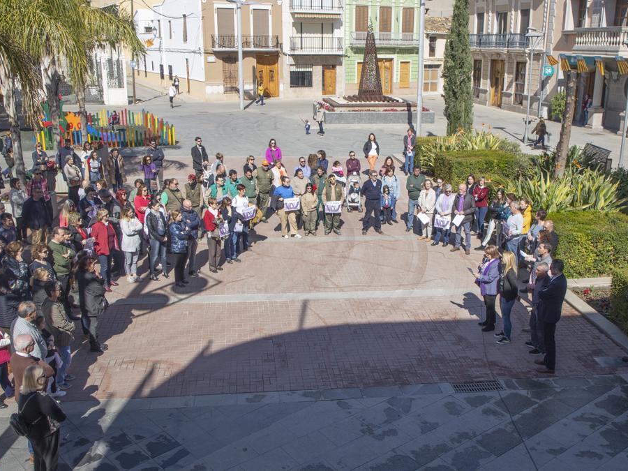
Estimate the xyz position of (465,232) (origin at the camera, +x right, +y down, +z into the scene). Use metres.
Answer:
(3.32, -0.08, 14.37)

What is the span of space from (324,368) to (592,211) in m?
7.47

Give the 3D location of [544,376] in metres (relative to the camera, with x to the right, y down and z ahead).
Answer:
(3.18, 1.95, 8.99)

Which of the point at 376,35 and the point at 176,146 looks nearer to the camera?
the point at 176,146

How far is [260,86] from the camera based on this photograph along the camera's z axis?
4639 centimetres

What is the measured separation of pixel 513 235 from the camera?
492 inches

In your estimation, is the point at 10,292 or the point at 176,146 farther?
the point at 176,146

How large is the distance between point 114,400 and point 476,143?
15.4 meters

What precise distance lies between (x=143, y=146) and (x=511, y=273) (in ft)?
65.1

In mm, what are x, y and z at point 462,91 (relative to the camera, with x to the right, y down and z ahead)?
(5741, -5539, 25211)

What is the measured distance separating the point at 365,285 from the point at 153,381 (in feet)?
15.6

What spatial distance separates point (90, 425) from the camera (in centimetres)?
785

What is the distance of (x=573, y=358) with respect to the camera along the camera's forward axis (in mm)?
9539

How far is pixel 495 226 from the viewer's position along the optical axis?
1408cm

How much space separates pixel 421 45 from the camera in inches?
1092

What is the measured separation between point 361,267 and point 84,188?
6.24 meters

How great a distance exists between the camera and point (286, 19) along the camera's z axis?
46032 mm

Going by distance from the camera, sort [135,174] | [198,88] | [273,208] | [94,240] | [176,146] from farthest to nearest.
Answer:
1. [198,88]
2. [176,146]
3. [135,174]
4. [273,208]
5. [94,240]

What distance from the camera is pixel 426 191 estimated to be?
1477 centimetres

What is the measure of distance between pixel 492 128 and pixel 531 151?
6636 mm

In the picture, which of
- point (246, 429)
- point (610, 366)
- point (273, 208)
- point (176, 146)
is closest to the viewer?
point (246, 429)

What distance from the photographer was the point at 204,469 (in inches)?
277

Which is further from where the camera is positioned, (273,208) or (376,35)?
(376,35)
